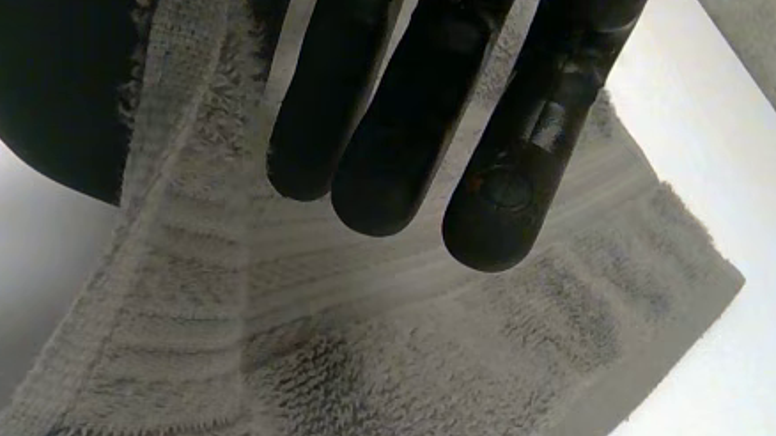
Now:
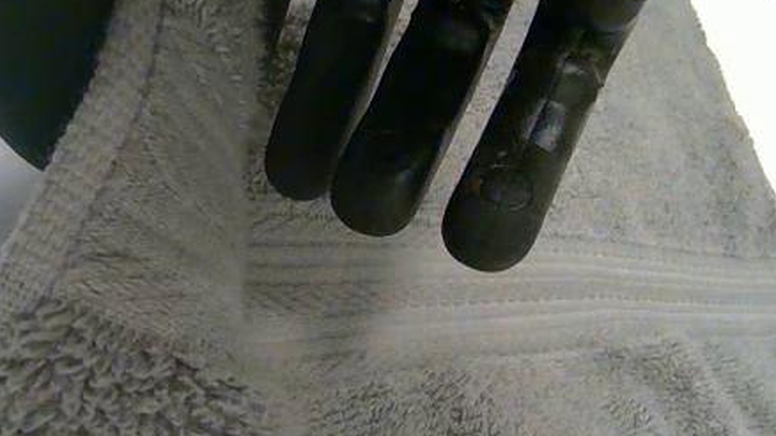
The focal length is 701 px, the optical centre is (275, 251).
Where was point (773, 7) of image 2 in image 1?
[707, 33]
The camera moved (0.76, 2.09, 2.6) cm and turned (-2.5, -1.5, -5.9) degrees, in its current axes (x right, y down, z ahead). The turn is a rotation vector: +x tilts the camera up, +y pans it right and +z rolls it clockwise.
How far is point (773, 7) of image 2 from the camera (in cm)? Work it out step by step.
Same point in image 1: (707, 33)
Lens distortion: small
With the camera's turn undone = (707, 33) rotated by (2.5, 1.5, 5.9) degrees = (761, 43)
Parallax in y = 43 - 7 = 36 px
Pixels from centre = 43 - 251 = -208 px
Depth = (focal length * move down - pixels from centre * move ahead) / parallax = (701 * 2.09 - (-208) * 2.6) / 36 = (1465.09 - (-540.8)) / 36 = 2005.89 / 36 = 55.7 cm
